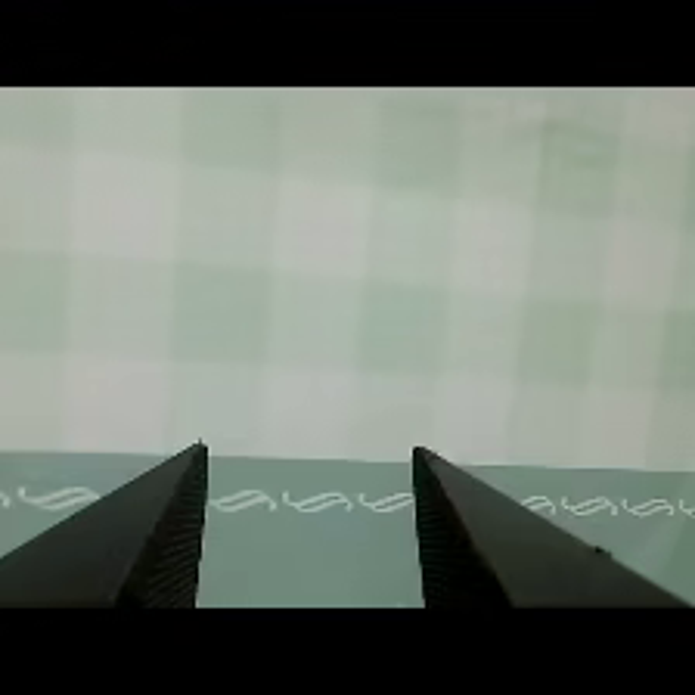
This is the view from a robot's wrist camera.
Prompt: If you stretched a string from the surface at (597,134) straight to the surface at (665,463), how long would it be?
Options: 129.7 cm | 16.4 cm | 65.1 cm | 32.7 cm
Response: 16.4 cm

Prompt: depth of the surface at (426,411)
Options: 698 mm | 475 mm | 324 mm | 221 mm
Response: 324 mm

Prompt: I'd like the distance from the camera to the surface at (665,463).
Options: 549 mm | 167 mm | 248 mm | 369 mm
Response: 369 mm

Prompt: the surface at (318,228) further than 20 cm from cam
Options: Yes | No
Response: Yes

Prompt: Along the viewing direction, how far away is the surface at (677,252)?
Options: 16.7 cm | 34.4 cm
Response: 34.4 cm

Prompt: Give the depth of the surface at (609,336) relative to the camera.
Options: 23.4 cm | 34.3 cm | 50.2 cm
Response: 34.3 cm

